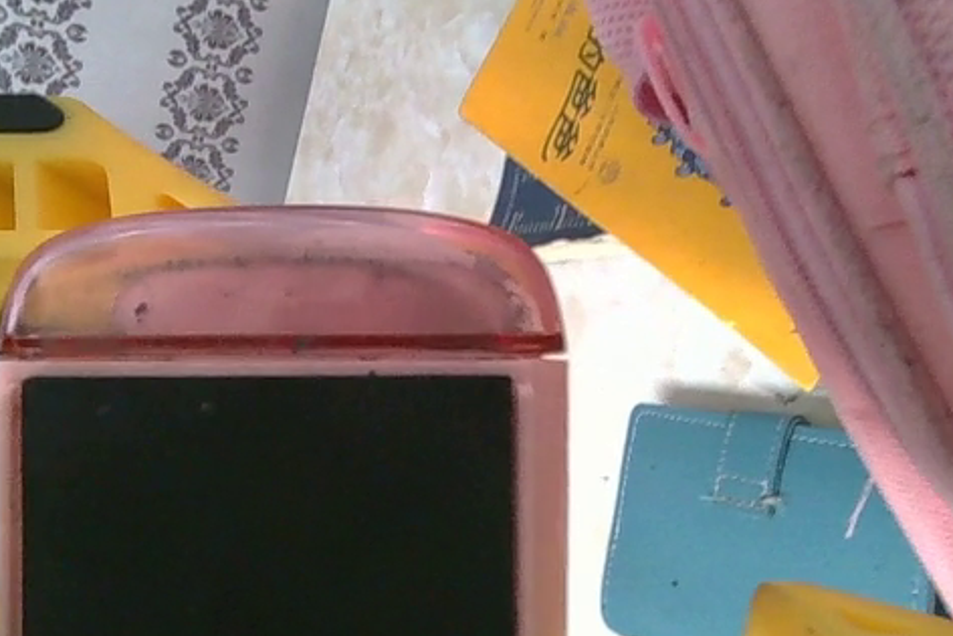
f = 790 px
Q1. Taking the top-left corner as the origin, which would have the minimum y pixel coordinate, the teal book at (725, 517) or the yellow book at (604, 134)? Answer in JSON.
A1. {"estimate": "the yellow book"}

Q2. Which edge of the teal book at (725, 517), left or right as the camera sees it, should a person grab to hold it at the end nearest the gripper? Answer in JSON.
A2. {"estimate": "left"}

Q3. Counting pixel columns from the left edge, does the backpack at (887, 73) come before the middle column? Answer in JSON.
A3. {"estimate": "no"}

